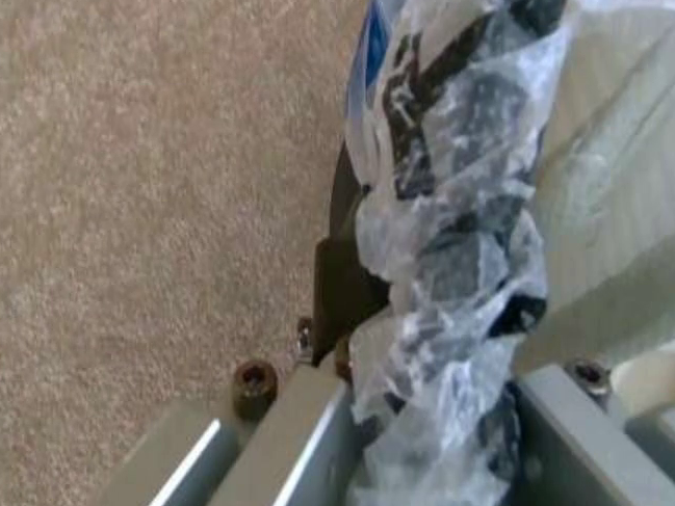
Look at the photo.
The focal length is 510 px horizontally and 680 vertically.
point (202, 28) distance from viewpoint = 0.405 meters
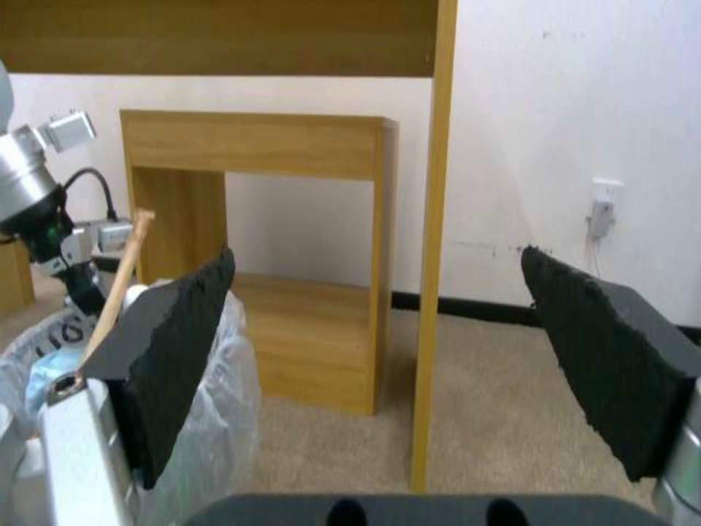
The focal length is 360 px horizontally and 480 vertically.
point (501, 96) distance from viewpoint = 1.072 meters
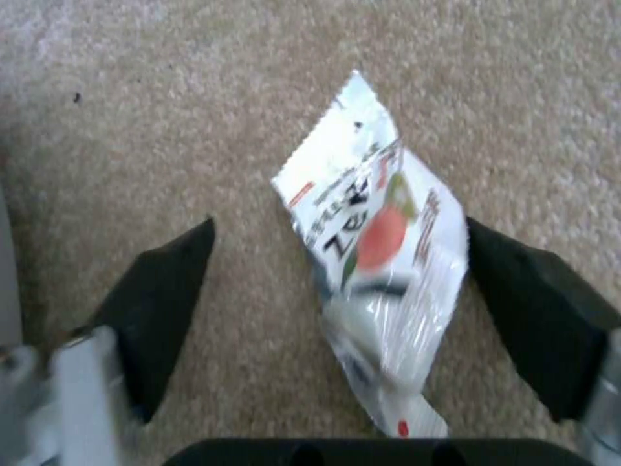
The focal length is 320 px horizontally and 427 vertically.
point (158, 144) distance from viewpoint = 0.159 meters
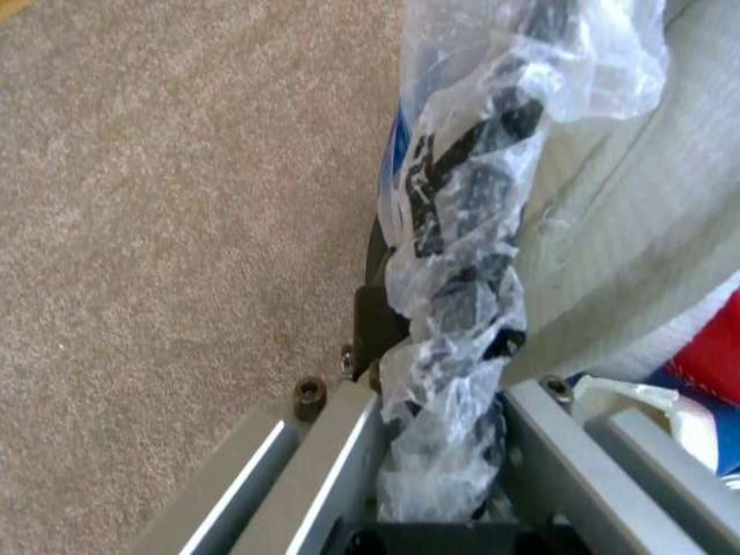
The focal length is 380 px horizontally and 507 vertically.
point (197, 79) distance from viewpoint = 0.390 meters
